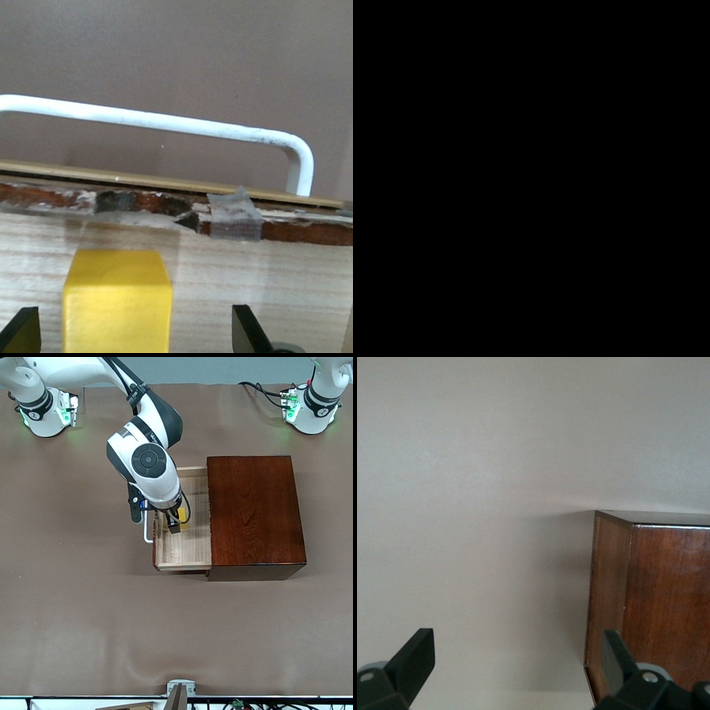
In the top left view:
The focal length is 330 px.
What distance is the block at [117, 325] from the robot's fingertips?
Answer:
From the end effector fingertips to the block at [117, 325] it is 2.6 cm.
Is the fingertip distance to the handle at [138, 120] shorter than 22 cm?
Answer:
Yes
